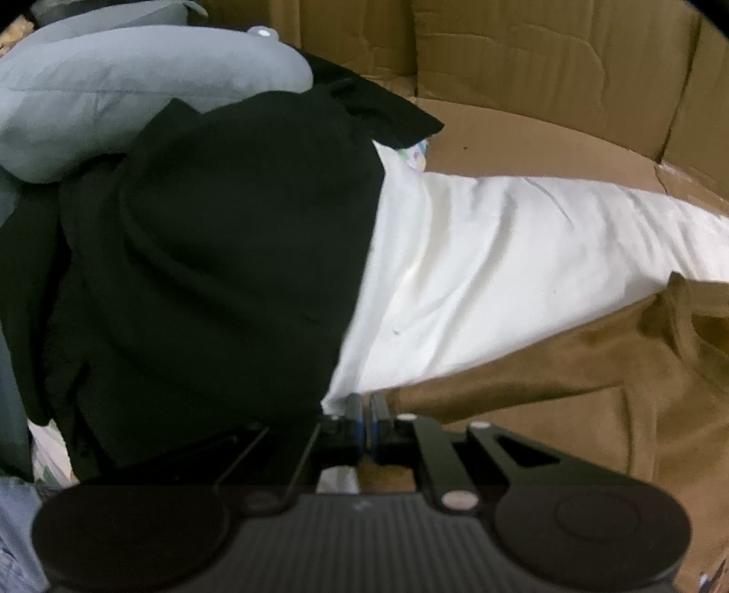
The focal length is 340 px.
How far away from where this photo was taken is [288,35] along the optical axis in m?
0.28

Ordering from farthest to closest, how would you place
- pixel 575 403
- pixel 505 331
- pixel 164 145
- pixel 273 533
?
pixel 505 331 > pixel 575 403 > pixel 164 145 > pixel 273 533

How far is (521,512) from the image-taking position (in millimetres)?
51

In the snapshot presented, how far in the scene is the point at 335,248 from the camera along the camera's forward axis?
135 mm

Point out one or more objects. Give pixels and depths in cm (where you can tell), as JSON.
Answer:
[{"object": "grey pillow", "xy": [114, 91]}, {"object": "brown T-shirt", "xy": [569, 410], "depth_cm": 13.4}]

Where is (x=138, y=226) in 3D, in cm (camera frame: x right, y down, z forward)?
(-9.2, -3.6, 11.2)

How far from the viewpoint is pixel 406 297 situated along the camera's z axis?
0.18 metres

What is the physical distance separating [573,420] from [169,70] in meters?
0.25

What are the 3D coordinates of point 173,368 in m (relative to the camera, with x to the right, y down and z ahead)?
(-0.077, 0.021, 0.119)

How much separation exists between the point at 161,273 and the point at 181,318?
0.02 metres

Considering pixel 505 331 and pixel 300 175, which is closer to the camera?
pixel 300 175

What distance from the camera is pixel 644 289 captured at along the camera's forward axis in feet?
0.56

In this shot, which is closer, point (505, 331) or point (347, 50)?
point (505, 331)

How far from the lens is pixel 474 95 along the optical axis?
29.7 cm

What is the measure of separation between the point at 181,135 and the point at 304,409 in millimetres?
123

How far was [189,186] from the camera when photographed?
113 millimetres

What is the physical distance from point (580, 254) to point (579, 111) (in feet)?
0.66

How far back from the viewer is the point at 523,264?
0.627ft
